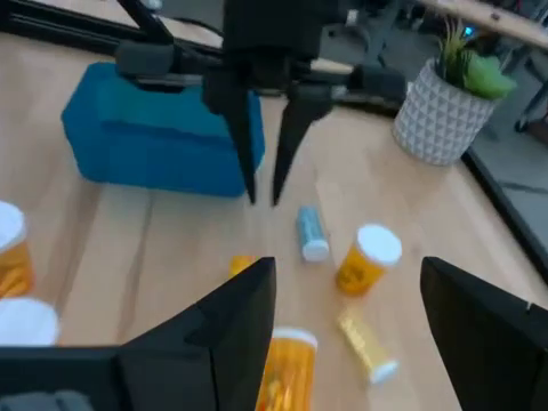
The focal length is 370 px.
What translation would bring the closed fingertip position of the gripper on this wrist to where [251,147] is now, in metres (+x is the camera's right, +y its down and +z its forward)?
(-0.036, -0.058, 0.148)

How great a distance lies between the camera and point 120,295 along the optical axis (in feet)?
1.015

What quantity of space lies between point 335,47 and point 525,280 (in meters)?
2.956

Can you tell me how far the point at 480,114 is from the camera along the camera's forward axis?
519 millimetres

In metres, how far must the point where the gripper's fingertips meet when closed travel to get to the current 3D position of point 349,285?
0.262

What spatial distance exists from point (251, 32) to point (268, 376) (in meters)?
0.230

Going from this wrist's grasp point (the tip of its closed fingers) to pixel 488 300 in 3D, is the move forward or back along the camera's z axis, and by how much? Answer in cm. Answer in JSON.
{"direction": "back", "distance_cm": 3.6}

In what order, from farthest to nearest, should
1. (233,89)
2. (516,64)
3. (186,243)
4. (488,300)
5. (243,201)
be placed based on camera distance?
(516,64) > (243,201) > (186,243) > (233,89) > (488,300)

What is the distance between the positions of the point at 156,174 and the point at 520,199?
251.2 cm

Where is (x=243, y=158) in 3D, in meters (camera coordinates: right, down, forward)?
(-0.020, -0.032, 0.254)

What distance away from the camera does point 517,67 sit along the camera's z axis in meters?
2.728

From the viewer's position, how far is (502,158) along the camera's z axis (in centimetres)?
257.4

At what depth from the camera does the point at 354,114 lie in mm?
633

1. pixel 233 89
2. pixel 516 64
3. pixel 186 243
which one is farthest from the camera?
pixel 516 64

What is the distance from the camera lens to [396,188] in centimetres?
51.2

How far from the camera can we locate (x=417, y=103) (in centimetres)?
55.7

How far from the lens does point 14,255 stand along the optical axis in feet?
0.850

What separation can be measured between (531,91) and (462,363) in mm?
3908

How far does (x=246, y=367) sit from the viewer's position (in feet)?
0.250

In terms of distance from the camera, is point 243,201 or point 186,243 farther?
point 243,201

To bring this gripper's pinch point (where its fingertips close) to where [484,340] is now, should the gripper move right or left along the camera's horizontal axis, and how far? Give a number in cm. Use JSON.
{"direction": "right", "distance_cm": 2.0}

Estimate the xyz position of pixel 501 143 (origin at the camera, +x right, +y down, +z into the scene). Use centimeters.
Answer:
(179.7, -49.2, 274.5)

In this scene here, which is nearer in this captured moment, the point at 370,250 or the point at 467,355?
the point at 467,355

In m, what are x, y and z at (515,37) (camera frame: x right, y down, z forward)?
(1.512, -1.058, 2.167)

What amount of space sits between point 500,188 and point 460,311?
57.9 centimetres

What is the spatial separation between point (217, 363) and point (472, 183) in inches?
24.32
